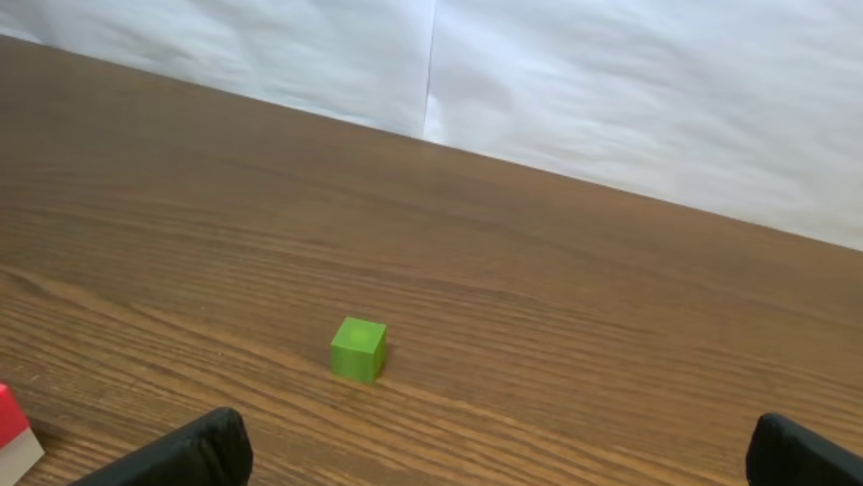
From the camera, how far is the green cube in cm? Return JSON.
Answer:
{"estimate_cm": 31.5}
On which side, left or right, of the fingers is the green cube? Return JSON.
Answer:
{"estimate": "left"}
